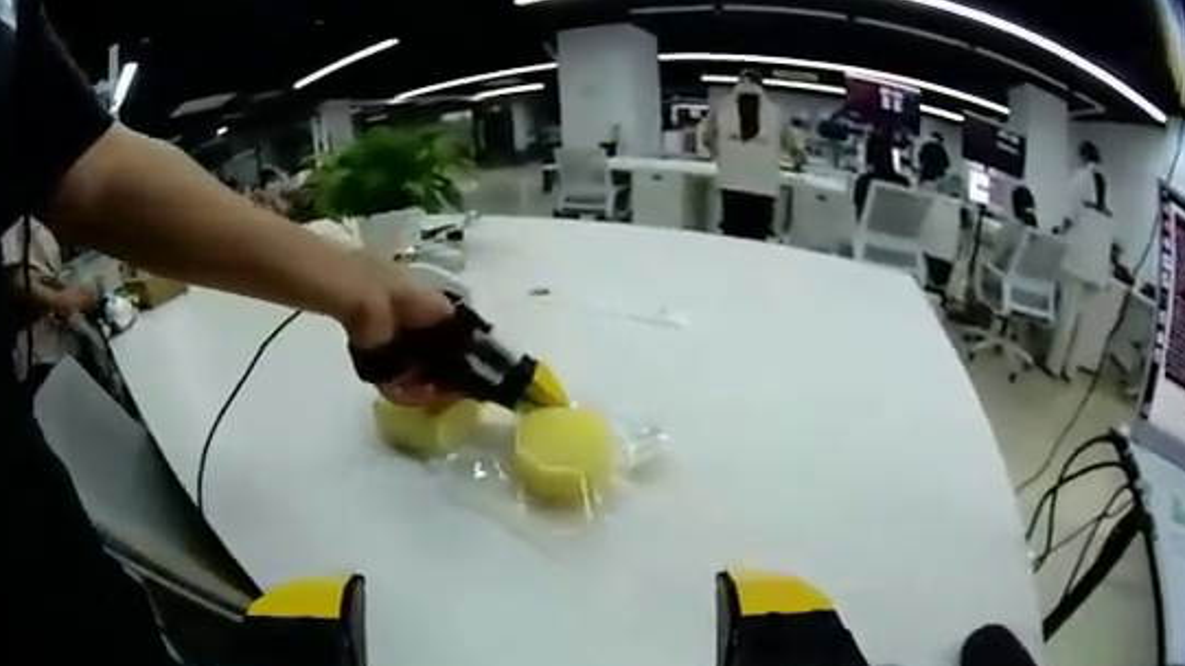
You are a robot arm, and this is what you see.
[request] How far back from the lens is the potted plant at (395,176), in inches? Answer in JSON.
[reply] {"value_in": 34.5}
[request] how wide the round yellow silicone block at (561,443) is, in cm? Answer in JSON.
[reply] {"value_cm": 7.3}
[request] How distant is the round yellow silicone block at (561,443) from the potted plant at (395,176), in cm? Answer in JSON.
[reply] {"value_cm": 77.5}
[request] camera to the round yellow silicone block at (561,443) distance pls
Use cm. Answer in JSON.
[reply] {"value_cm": 35.3}
